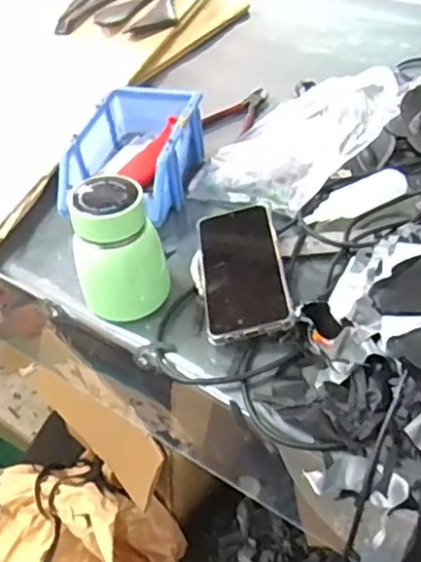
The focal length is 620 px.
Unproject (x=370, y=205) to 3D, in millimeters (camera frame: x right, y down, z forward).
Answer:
(168, -79, 650)

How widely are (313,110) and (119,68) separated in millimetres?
409

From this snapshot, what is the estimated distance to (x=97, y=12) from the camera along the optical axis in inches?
40.51

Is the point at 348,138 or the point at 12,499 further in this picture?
the point at 12,499

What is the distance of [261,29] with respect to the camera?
102.7cm

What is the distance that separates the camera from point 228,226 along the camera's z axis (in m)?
0.638

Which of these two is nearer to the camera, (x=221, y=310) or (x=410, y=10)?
(x=221, y=310)

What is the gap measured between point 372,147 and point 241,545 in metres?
0.712

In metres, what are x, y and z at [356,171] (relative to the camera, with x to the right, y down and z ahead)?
(0.168, -0.125, 0.714)

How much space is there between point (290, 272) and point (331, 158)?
5.00 inches

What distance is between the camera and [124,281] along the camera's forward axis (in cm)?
56.9

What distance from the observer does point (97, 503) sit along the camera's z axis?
0.934 meters

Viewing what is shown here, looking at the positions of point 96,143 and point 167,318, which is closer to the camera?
point 167,318

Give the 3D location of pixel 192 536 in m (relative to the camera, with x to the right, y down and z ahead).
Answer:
(-0.031, 0.434, 1.034)

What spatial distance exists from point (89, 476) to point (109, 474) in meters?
0.031

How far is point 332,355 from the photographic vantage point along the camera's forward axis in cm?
53.1

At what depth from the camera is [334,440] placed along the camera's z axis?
0.467 meters

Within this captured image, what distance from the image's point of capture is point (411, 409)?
485mm

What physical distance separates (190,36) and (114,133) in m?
0.316

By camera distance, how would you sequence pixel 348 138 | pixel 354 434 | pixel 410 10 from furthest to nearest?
pixel 410 10, pixel 348 138, pixel 354 434

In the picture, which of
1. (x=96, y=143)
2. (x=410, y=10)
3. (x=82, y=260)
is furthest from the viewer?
(x=410, y=10)

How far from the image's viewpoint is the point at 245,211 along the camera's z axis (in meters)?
0.648

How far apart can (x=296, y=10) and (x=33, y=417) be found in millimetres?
959
